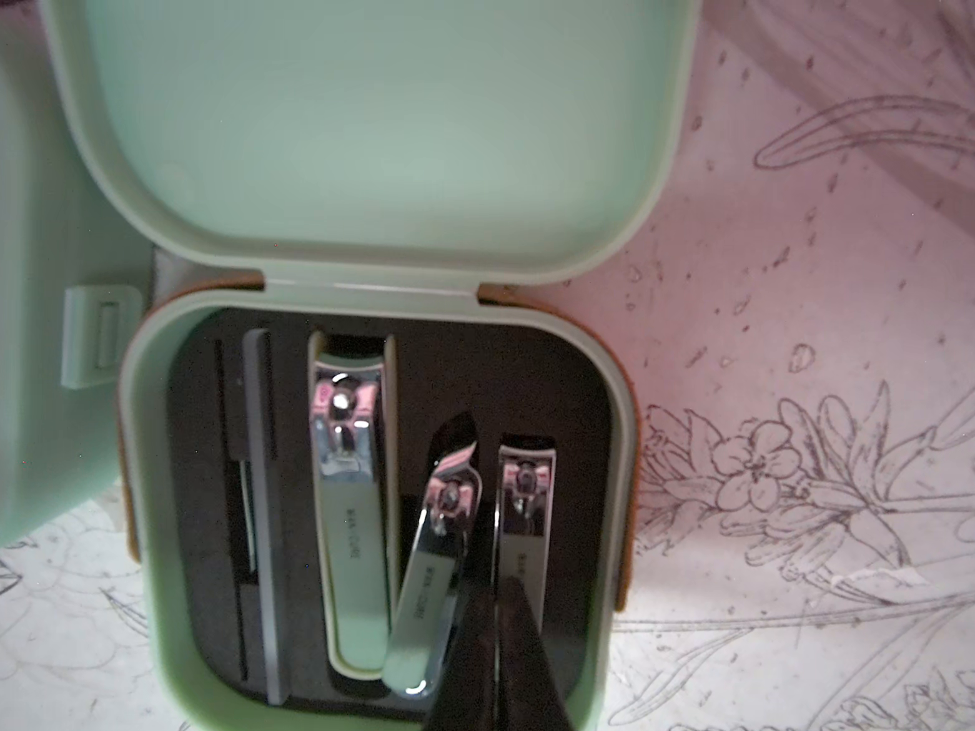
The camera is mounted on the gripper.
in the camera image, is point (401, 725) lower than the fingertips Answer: yes
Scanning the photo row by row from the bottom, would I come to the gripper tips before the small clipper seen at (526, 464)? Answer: yes
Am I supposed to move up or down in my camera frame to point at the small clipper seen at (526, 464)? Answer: up
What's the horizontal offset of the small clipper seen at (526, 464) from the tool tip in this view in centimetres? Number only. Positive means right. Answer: 0.6
